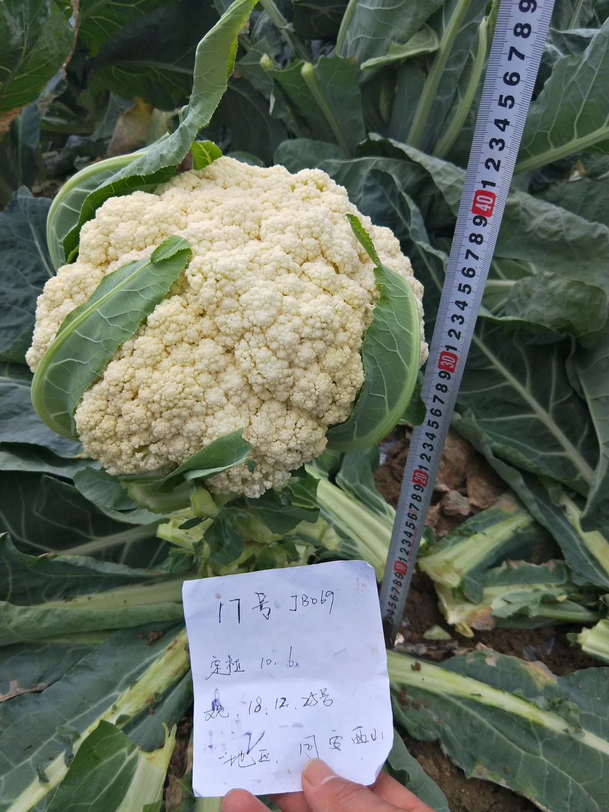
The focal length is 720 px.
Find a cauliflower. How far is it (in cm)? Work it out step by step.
Position in the image: (228, 320)
Opposite edges: (102, 463), (345, 193)
Apparent span = √((345 − 102)² + (463 − 193)²) = 363 px
Real span ≈ 21.9 cm
Distance = focal length × real span ÷ apparent span = 720 × 21.9 ÷ 363 = 43.4 cm
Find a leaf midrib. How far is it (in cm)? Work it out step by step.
Position in the image: (539, 413)
Opposite edges: (474, 334), (591, 480)
Apparent span = √((591 − 474)² + (480 − 334)²) = 187 px
Real span ≈ 16.1 cm
Distance = focal length × real span ÷ apparent span = 720 × 16.1 ÷ 187 = 62.0 cm
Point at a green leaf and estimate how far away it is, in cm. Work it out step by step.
Position in the image: (383, 361)
Opposite edges: (360, 224), (370, 445)
Apparent span = √((370 − 360)² + (445 − 224)²) = 221 px
Real span ≈ 13.5 cm
Distance = focal length × real span ÷ apparent span = 720 × 13.5 ÷ 221 = 44.0 cm
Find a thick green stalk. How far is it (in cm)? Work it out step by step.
Position in the image: (127, 596)
Opposite edges: (33, 604), (196, 576)
Apparent span = √((196 − 33)² + (604 − 576)²) = 165 px
Real span ≈ 12.6 cm
Distance = focal length × real span ÷ apparent span = 720 × 12.6 ÷ 165 = 55.0 cm
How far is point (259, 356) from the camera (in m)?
0.424
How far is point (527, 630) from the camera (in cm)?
56.8
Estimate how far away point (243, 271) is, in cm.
42.7
